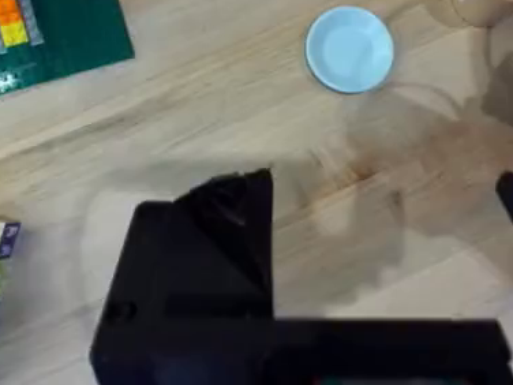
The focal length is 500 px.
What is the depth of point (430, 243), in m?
0.438
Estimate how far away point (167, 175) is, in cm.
42.4
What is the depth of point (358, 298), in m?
0.425
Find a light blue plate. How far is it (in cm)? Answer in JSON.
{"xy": [351, 49], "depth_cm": 44.9}
